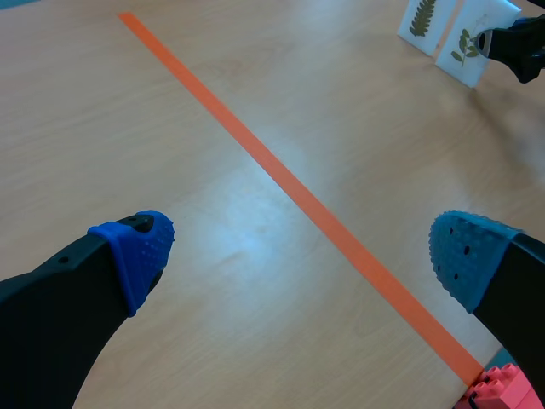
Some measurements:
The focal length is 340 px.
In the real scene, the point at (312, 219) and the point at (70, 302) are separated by 240 mm, point to point.
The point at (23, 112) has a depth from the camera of 344 mm.
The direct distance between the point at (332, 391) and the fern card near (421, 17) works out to 446 mm.
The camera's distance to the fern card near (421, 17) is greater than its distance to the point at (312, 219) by 126 mm.
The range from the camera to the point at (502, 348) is 247 mm.
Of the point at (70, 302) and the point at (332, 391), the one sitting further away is the point at (332, 391).
